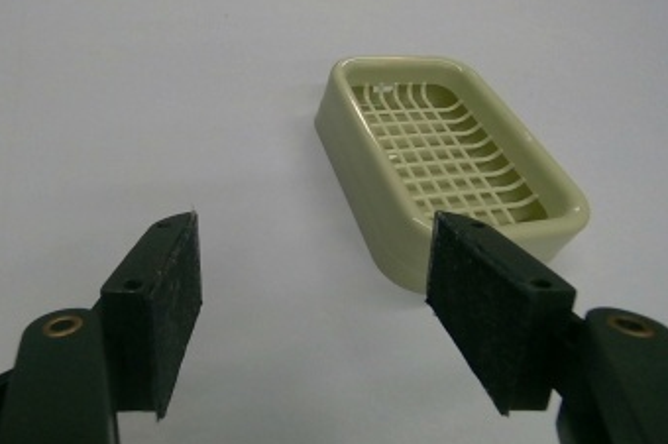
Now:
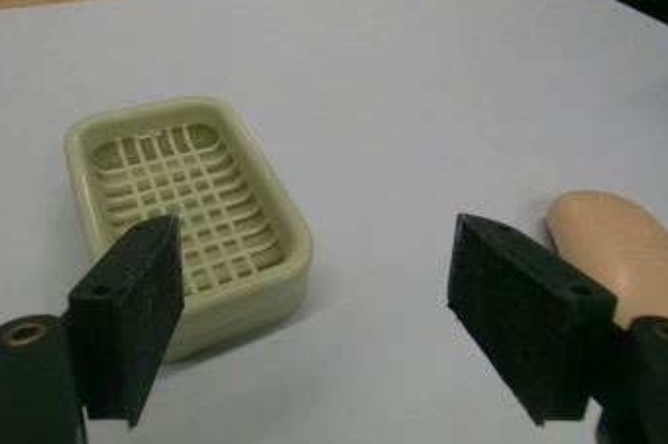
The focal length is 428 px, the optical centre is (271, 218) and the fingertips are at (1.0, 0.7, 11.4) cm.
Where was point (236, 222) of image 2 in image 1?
[487, 178]
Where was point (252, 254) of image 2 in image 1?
[509, 208]
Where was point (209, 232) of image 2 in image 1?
[464, 182]
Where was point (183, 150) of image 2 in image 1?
[422, 106]
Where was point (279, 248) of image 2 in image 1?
[538, 206]
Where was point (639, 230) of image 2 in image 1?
out of view
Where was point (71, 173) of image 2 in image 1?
[345, 104]
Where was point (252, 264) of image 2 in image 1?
[511, 216]
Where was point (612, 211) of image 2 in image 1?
out of view
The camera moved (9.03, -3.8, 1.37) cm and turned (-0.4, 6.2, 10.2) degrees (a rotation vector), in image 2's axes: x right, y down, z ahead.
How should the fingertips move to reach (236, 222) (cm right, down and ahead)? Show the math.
Same point in image 1: (487, 178)
Lens distortion: small
Corrected for the turn = (487, 178) rotated by (0.4, -6.2, -10.2) degrees = (422, 145)
Shift in x = 422 - 236 = 186 px
Pixels from centre = 422 - 271 = 151 px
Depth = (focal length * move right - pixels from centre * move ahead) / shift = (428 * 9.03 - 151 * 1.37) / 186 = (3864.84 - 206.87) / 186 = 3657.97 / 186 = 19.7 cm
Right of the camera = (x - centre x) * depth / focal length = (236 - 271) * 19.7 / 428 = -1.6 cm
Down from the camera = (y - centre y) * depth / focal length = (222 - 218) * 19.7 / 428 = 0.2 cm
Offset = (right, down, depth) - fingertips = (-1.6, 0.2, 19.7) - (1.0, 0.7, 11.4) = (-2.6, -0.5, 8.3) cm
Between the fingers? no
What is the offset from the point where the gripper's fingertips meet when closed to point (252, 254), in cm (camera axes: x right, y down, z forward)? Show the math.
Same point in image 1: (509, 208)
Lens distortion: small
Corrected for the turn = (509, 208) rotated by (0.4, -6.2, -10.2) degrees = (447, 170)
Shift in x = 447 - 252 = 195 px
Pixels from centre = 447 - 271 = 176 px
Depth = (focal length * move right - pixels from centre * move ahead) / shift = (428 * 9.03 - 176 * 1.37) / 195 = (3864.84 - 241.12) / 195 = 3623.72 / 195 = 18.6 cm
Right of the camera = (x - centre x) * depth / focal length = (252 - 271) * 18.6 / 428 = -0.8 cm
Down from the camera = (y - centre y) * depth / focal length = (254 - 218) * 18.6 / 428 = 1.6 cm
Offset = (right, down, depth) - fingertips = (-0.8, 1.6, 18.6) - (1.0, 0.7, 11.4) = (-1.8, 0.9, 7.2) cm
Between the fingers? no
